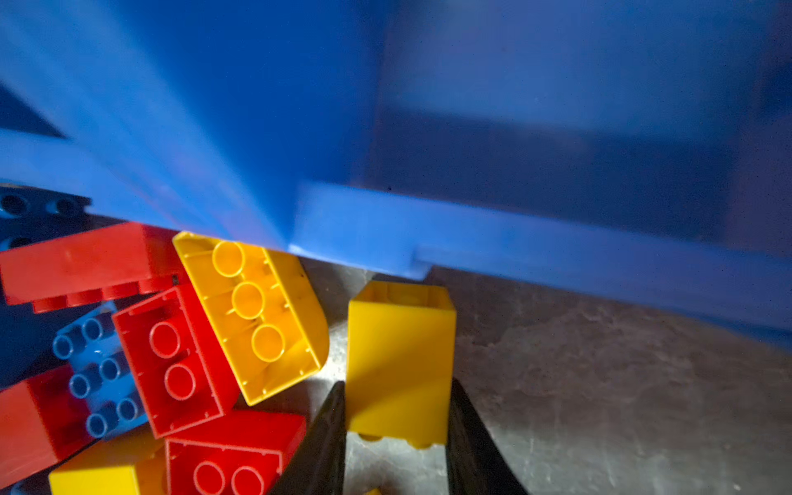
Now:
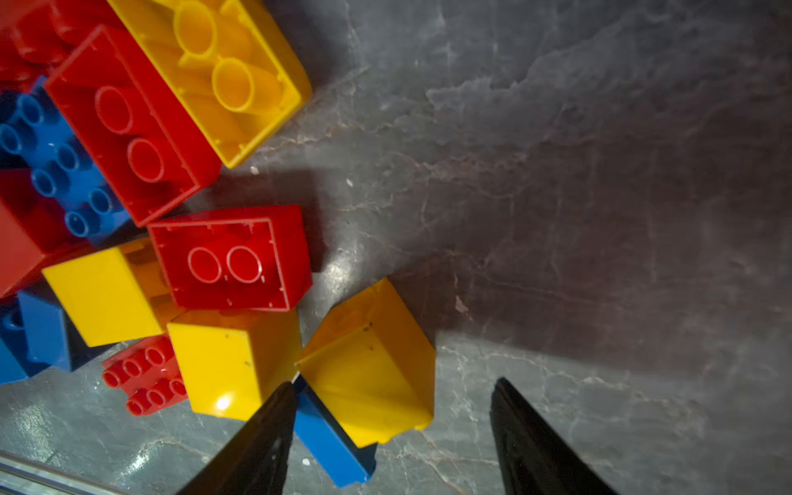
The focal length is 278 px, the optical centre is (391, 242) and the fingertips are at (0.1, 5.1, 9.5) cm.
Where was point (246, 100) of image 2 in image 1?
[276, 355]
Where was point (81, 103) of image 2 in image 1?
[138, 331]
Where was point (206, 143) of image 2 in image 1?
[234, 382]
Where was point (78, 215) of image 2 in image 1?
[101, 418]
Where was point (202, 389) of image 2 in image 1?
out of view
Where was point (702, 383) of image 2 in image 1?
out of view
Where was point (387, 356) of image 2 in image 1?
out of view
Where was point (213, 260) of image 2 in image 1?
[218, 476]
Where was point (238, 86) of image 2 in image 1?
[272, 345]
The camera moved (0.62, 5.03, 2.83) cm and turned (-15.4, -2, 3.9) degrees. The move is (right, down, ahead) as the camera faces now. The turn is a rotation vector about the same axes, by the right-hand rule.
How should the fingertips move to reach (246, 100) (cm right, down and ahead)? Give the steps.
Same point in image 1: (276, 355)
Lens distortion: small, but non-square pixels can throw off triangulation
Estimated depth ≈ 8.1 cm
Right of the camera ≈ -4.3 cm
Down from the camera ≈ -3.9 cm
From the fingertips = (right, down, depth) - fingertips = (-4.3, -3.9, 8.1) - (0.1, 5.1, 9.5) = (-4.4, -9.0, -1.4) cm
If I closed now, would that point be between the fingertips? no
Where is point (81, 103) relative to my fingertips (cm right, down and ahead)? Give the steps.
Same point in image 1: (138, 331)
Lens distortion: small, but non-square pixels can throw off triangulation
Estimated depth ≈ 9.0 cm
Right of the camera ≈ -10.1 cm
Down from the camera ≈ -4.2 cm
From the fingertips = (right, down, depth) - fingertips = (-10.1, -4.2, 9.0) - (0.1, 5.1, 9.5) = (-10.2, -9.3, -0.5) cm
If I closed now, would that point be between the fingertips? no
